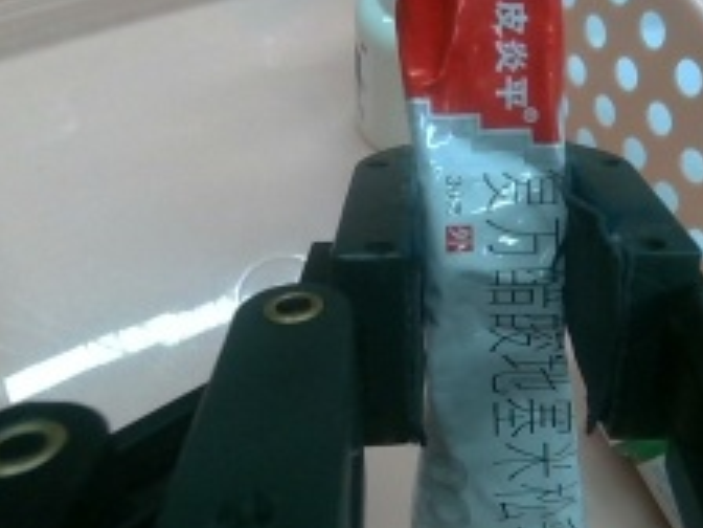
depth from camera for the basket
I don't see the basket anywhere in the frame.
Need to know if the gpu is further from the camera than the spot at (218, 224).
I don't see the gpu anywhere in the frame.
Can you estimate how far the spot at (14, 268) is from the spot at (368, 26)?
Roughly 12 cm in a straight line.
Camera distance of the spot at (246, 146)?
Depth: 22 cm.
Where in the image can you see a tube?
(488, 108)
